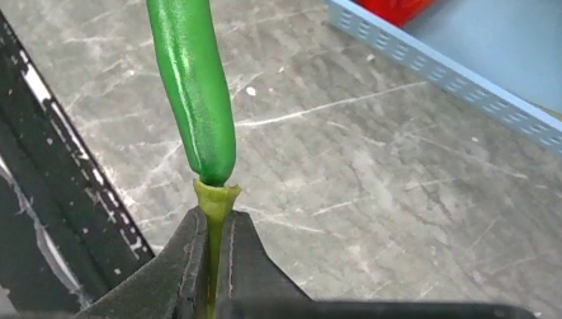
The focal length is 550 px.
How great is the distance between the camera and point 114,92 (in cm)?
43.5

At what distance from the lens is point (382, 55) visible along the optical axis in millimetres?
428

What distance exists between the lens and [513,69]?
1.378 feet

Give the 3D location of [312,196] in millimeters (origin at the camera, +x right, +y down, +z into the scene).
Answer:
(23, 28, 424)

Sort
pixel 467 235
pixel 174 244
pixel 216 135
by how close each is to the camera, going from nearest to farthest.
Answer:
pixel 174 244 < pixel 216 135 < pixel 467 235

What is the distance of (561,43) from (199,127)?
0.373 meters

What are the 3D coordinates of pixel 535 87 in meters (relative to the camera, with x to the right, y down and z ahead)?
(0.187, -0.054, 0.418)

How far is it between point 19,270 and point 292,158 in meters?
0.234

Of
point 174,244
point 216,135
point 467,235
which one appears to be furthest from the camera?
point 467,235

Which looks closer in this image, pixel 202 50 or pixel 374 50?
pixel 202 50

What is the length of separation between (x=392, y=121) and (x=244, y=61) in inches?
4.86

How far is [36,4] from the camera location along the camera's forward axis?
17.43 inches

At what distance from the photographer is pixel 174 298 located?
0.278ft

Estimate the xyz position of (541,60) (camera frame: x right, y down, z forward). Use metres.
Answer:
(0.192, -0.074, 0.419)

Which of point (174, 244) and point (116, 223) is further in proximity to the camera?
point (116, 223)

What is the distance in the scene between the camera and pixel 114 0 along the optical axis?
1.443 ft

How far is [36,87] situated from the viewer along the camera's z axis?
0.438m

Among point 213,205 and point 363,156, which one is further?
point 363,156

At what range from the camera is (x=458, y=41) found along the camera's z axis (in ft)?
1.389

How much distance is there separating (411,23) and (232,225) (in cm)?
34.0

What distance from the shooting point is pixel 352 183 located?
424mm

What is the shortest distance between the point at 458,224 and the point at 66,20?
0.349 metres

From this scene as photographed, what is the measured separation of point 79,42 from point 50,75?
36 millimetres
